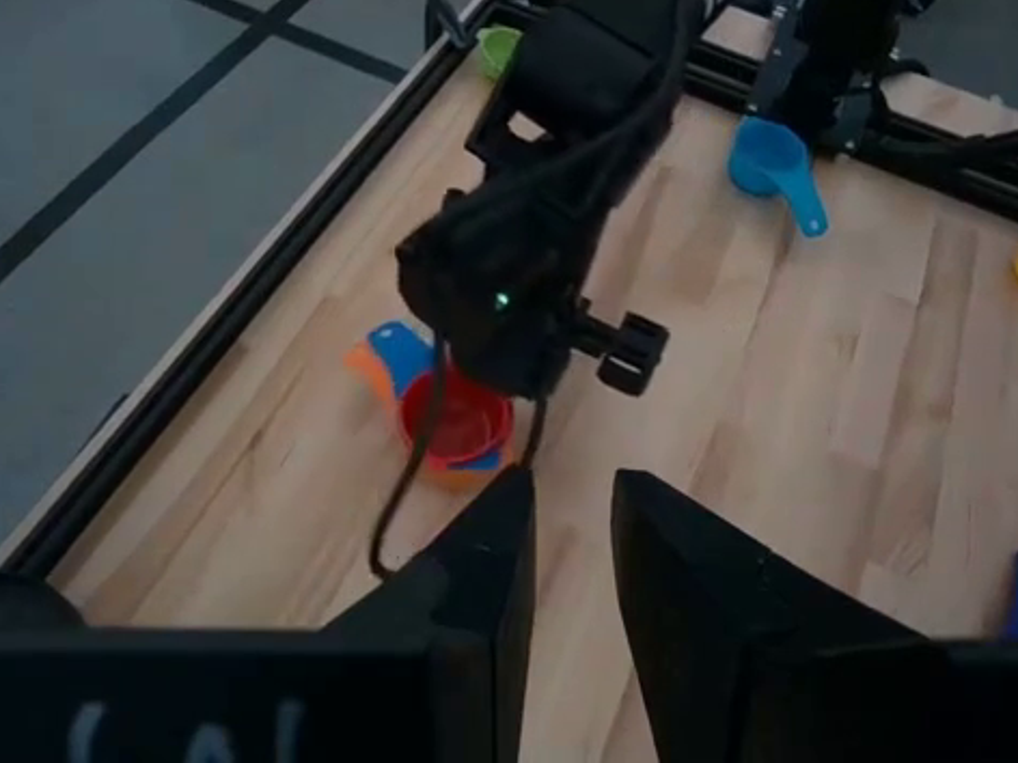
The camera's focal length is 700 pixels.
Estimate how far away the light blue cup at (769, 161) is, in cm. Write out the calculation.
Real size ≈ 10.4 cm
Endpoints: (736, 138), (820, 198)
Size in pixels = √((820 - 736)² + (198 - 138)²) = 103 px
Depth = focal length · real size / size in pixels = 700 · 10.4 / 103 = 70.7 cm
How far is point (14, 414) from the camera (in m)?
1.411
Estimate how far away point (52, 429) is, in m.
1.402
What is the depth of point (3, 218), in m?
1.635
